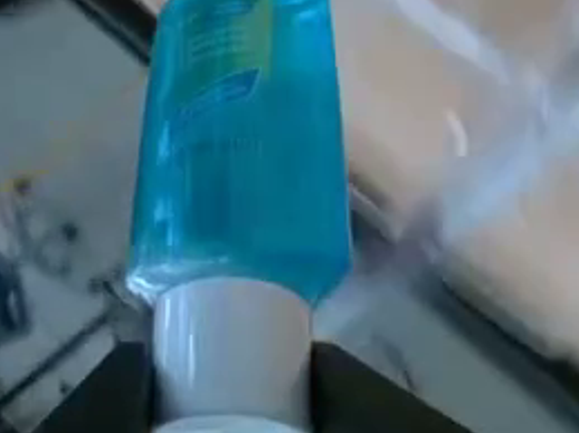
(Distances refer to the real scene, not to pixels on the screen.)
range the point at (182, 50) to the point at (77, 313) = 3.461 metres
the point at (72, 364) depth (from camera) = 3.212 metres
estimated depth of the point at (182, 50) = 0.118 metres
camera-to-point at (434, 331) distance = 0.350 metres
